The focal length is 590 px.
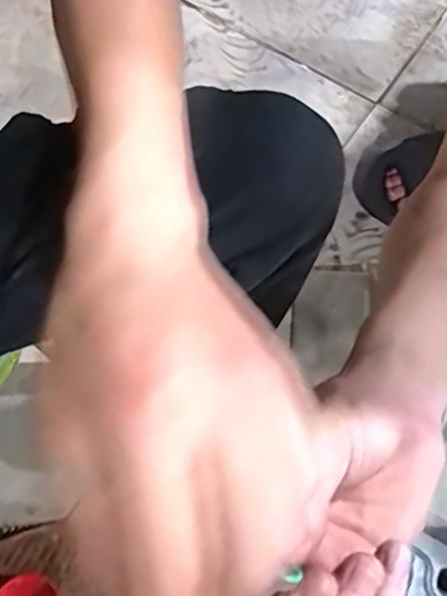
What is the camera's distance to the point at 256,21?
102.3 cm

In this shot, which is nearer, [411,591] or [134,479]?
[134,479]

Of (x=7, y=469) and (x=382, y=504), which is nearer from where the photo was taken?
(x=382, y=504)

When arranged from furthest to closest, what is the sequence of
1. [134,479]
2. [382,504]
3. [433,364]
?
[433,364], [382,504], [134,479]

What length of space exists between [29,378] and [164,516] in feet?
2.009

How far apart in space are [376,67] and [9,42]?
64.1 cm

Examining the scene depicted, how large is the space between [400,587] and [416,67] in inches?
36.15

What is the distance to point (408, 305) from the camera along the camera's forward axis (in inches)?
14.54

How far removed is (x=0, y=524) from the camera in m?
0.663

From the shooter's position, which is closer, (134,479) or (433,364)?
(134,479)

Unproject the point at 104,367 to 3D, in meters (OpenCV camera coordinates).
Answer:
(-0.033, 0.019, 0.167)

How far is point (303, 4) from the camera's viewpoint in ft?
3.473

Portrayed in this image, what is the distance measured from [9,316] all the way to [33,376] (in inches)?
14.78

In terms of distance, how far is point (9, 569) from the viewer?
64.3 cm

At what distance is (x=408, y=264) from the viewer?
0.399 metres

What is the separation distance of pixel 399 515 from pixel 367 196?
63.7 cm

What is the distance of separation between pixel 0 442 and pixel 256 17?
32.08 inches

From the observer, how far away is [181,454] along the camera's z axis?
0.163m

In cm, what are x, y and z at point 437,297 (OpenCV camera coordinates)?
(13.6, -0.2, 38.4)

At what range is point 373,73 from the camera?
99.0cm

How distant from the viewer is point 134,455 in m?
0.159

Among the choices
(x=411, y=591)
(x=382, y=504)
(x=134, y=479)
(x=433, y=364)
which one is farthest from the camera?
(x=411, y=591)

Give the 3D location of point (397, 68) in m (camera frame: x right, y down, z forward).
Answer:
(0.304, -0.400, 0.985)
